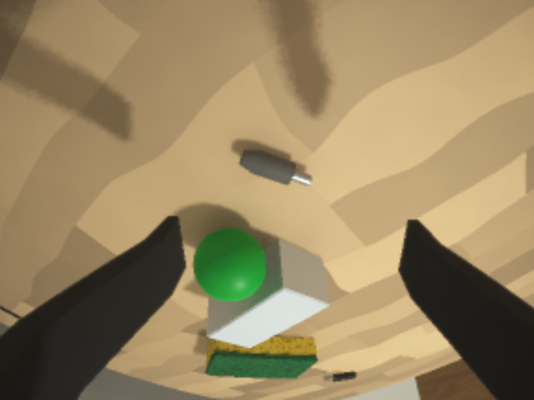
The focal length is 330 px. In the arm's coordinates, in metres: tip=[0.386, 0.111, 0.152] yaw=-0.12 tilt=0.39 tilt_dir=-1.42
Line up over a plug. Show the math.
Plug: pixel (272, 168)
Spot straight below the gripper: (280, 150)
Error right in the image ≈ -0.004 m
Error up in the image ≈ -0.001 m
Image right, in the arm's axes = (cos(yaw), sin(yaw)) = (cos(-0.12), sin(-0.12)) = (0.993, -0.120)
Image up, in the arm's axes = (-sin(yaw), cos(yaw)) = (0.120, 0.993)
Move = error right × image right + error up × image up = -0.004 × (0.993, -0.120) + (-0.001) × (0.120, 0.993) = (-0.004, -0.001) m
Target = tip + move = (0.386, 0.111) + (-0.004, -0.001) = (0.382, 0.110) m
Length of the move = √((-0.004)² + (-0.001)²) = 0.004 m
Lined up before moving (within 0.02 m)? 0.004 < 0.02, so yes
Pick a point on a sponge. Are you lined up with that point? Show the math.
Sponge: pixel (263, 358)
Spot straight below the gripper: (280, 150)
Error right in the image ≈ -0.020 m
Error up in the image ≈ -0.201 m
Image right, in the arm's axes = (cos(yaw), sin(yaw)) = (cos(-0.12), sin(-0.12)) = (0.993, -0.120)
Image up, in the arm's axes = (-sin(yaw), cos(yaw)) = (0.120, 0.993)
Move = error right × image right + error up × image up = -0.020 × (0.993, -0.120) + (-0.201) × (0.120, 0.993) = (-0.044, -0.197) m
Target = tip + move = (0.386, 0.111) + (-0.044, -0.197) = (0.342, -0.086) m
Length of the move = √((-0.044)² + (-0.197)²) = 0.202 m
Lined up (within 0.02 m)? 0.202 ≥ 0.02, so no
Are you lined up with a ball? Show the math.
Ball: pixel (229, 265)
Spot straight below the gripper: (280, 150)
Error right in the image ≈ -0.027 m
Error up in the image ≈ -0.042 m
Image right, in the arm's axes = (cos(yaw), sin(yaw)) = (cos(-0.12), sin(-0.12)) = (0.993, -0.120)
Image up, in the arm's axes = (-sin(yaw), cos(yaw)) = (0.120, 0.993)
Move = error right × image right + error up × image up = -0.027 × (0.993, -0.120) + (-0.042) × (0.120, 0.993) = (-0.032, -0.038) m
Target = tip + move = (0.386, 0.111) + (-0.032, -0.038) = (0.354, 0.073) m
Length of the move = √((-0.032)² + (-0.038)²) = 0.050 m
Lined up (within 0.02 m)? 0.050 ≥ 0.02, so no
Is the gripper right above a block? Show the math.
Block: pixel (276, 298)
Spot straight below the gripper: (280, 150)
Error right in the image ≈ -0.006 m
Error up in the image ≈ -0.070 m
Image right, in the arm's axes = (cos(yaw), sin(yaw)) = (cos(-0.12), sin(-0.12)) = (0.993, -0.120)
Image up, in the arm's axes = (-sin(yaw), cos(yaw)) = (0.120, 0.993)
Move = error right × image right + error up × image up = -0.006 × (0.993, -0.120) + (-0.070) × (0.120, 0.993) = (-0.014, -0.069) m
Target = tip + move = (0.386, 0.111) + (-0.014, -0.069) = (0.372, 0.042) m
Length of the move = √((-0.014)² + (-0.069)²) = 0.070 m
Lined up (within 0.02 m)? 0.070 ≥ 0.02, so no
